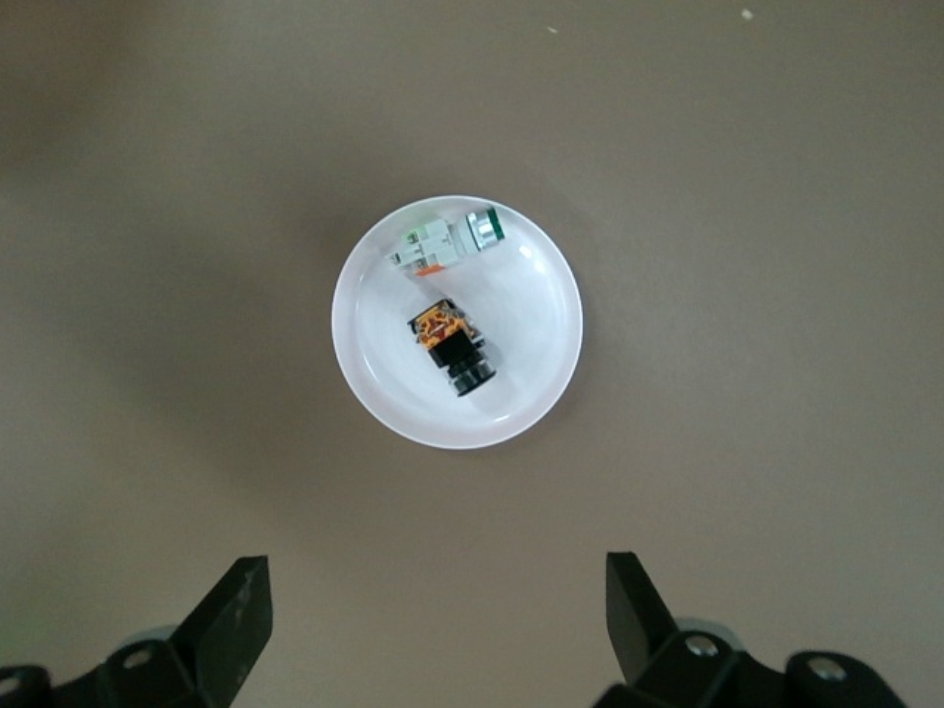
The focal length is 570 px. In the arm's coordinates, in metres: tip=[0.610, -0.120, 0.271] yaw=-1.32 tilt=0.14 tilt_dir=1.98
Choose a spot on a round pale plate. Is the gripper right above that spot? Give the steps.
Round pale plate: pixel (516, 288)
Spot straight below the gripper: (506, 386)
Error right in the picture ≈ 0.008 m
Error up in the picture ≈ 0.072 m
Picture right, in the arm's axes = (cos(yaw), sin(yaw)) = (cos(-1.32), sin(-1.32)) = (0.248, -0.969)
Picture up, in the arm's axes = (-sin(yaw), cos(yaw)) = (0.969, 0.248)
Move = error right × picture right + error up × picture up = 0.008 × (0.248, -0.969) + 0.072 × (0.969, 0.248) = (0.072, 0.010) m
Goal = tip + move = (0.610, -0.120) + (0.072, 0.010) = (0.682, -0.110) m
Distance to move = √(0.072² + 0.010²) = 0.073 m
Lined up (within 0.02 m)? 0.073 ≥ 0.02, so no
